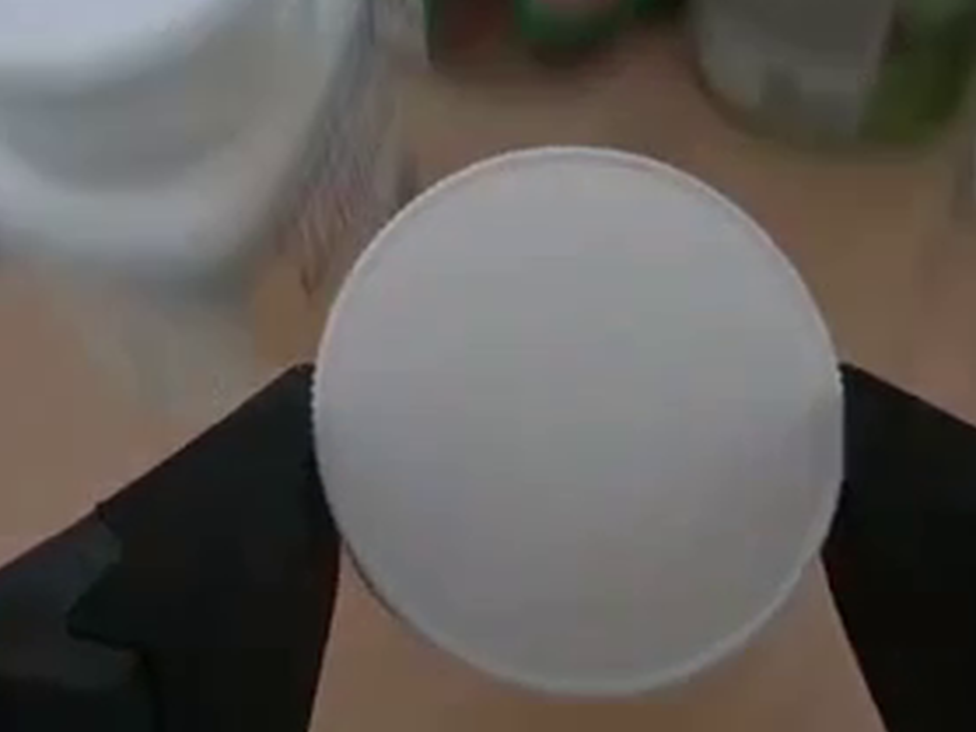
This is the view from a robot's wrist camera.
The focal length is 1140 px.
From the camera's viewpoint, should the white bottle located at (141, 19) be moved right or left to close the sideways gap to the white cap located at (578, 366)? right
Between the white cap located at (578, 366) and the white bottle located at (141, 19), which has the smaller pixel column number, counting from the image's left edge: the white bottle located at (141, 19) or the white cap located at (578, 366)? the white bottle
